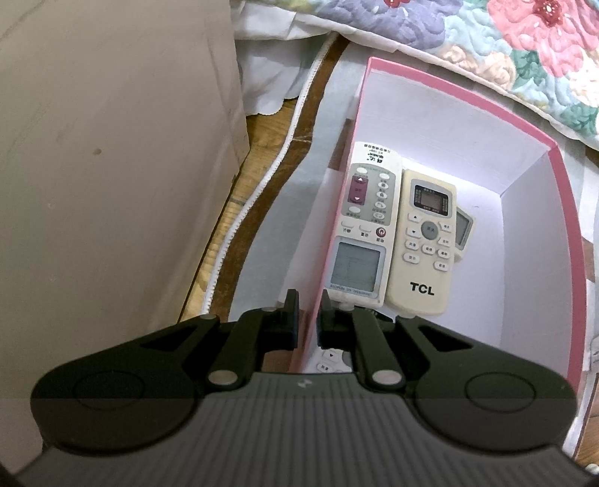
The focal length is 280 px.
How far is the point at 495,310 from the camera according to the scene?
0.749 feet

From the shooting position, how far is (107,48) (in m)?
0.067

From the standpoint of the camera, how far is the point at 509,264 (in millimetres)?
237

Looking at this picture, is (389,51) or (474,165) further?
(474,165)

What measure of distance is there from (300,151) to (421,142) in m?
0.122

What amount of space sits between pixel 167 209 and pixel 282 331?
0.108 meters

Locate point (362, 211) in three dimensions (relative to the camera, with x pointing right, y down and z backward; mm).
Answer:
(50, -18, -216)

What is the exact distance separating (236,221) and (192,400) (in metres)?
0.205

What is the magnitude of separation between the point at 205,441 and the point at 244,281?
0.628ft

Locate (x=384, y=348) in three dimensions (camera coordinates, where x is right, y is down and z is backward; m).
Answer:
(0.024, 0.031, -0.071)

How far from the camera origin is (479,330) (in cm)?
22.1

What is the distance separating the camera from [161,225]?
0.506 ft

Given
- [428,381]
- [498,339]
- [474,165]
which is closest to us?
[428,381]

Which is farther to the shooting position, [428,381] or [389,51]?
[389,51]

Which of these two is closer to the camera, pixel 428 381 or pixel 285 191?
pixel 428 381

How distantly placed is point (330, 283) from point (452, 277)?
13.2 centimetres

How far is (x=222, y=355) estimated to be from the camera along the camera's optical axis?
0.220 feet

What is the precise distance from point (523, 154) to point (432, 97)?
4.73 inches

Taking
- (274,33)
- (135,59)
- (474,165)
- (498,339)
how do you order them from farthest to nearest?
(474,165), (498,339), (274,33), (135,59)

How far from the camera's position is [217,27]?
0.130m

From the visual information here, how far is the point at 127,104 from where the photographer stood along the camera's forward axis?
9.2cm

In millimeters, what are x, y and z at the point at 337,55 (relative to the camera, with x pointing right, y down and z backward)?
(42, -193, -256)

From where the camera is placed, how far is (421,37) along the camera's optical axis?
7.73 inches
